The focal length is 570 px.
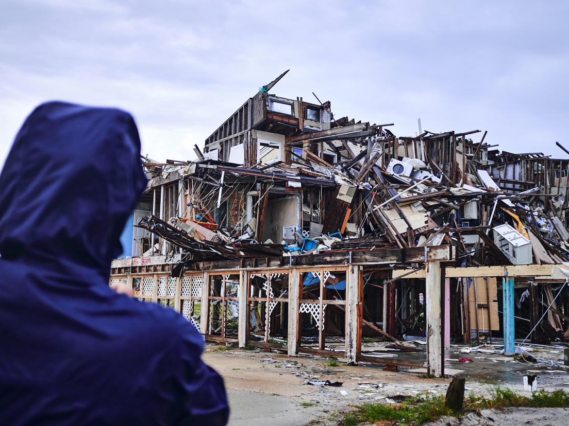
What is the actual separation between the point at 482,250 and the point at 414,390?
41.4 feet

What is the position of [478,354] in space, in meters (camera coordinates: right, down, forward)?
(5.47, 4.00, 16.03)

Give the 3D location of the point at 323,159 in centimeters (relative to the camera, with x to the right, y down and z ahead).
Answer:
(191, -264, 2795)

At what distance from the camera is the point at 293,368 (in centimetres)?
1230

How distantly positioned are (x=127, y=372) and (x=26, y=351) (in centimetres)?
23

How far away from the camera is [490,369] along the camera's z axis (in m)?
12.7

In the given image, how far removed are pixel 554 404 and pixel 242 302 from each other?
10.5m

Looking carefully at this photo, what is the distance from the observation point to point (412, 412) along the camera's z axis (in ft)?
23.4

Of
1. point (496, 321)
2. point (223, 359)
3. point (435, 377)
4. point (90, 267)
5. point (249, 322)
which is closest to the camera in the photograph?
point (90, 267)

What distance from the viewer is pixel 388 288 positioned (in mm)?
20482

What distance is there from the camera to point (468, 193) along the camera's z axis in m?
23.3

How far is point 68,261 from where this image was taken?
4.37 feet

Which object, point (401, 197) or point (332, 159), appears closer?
point (401, 197)

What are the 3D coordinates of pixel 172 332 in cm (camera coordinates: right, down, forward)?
(-27, 29, 139)

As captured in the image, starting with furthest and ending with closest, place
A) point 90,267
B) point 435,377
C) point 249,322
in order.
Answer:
point 249,322 > point 435,377 > point 90,267

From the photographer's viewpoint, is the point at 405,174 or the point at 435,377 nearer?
the point at 435,377

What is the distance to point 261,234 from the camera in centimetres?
2004

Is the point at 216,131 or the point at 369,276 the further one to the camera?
the point at 216,131

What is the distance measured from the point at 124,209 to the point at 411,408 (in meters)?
6.95

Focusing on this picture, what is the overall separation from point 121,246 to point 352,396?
7911mm

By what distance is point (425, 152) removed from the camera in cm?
2982

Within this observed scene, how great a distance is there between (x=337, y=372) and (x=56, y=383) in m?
10.9

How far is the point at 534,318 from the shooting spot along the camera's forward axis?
1917 cm
